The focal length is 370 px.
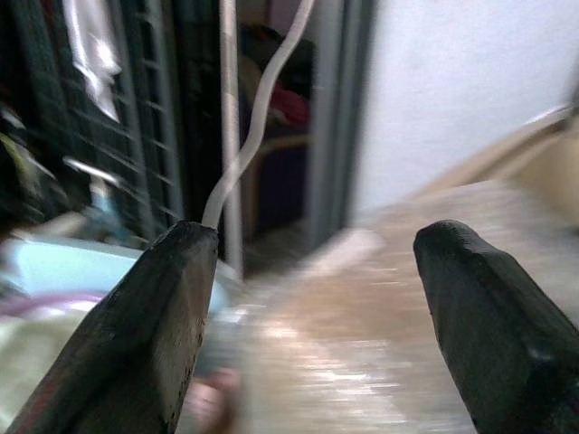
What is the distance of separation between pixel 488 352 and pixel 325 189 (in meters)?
0.687

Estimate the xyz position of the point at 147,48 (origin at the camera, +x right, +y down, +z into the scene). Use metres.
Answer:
(-0.449, -0.513, 1.140)

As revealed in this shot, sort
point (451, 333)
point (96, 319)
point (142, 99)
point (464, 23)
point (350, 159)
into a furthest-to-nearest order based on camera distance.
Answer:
point (142, 99)
point (350, 159)
point (464, 23)
point (451, 333)
point (96, 319)

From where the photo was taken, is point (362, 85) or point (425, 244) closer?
point (425, 244)

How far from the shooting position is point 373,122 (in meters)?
0.673

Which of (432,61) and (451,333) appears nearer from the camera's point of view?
(451,333)

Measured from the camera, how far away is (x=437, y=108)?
58.1cm

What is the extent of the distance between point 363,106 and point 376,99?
0.030m

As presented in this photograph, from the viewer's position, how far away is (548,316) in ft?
0.199

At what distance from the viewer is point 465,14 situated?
0.514 meters

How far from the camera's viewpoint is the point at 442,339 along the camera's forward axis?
8.7 centimetres

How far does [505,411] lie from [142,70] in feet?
4.371

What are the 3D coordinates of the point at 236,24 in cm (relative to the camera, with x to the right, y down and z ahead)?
(-15.0, -52.1, 101.3)

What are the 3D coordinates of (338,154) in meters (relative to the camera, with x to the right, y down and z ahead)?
(0.095, -0.113, 0.716)

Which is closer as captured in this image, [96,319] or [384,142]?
[96,319]

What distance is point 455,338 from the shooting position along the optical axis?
0.081 metres

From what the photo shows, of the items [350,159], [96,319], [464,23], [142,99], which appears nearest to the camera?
[96,319]

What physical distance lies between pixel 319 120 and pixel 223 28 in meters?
0.529

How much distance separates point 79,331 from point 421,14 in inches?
25.18

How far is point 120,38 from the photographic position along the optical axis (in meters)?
1.172

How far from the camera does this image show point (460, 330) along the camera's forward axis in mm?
78

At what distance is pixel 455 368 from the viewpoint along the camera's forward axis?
81 mm

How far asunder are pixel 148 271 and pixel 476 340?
0.065 metres
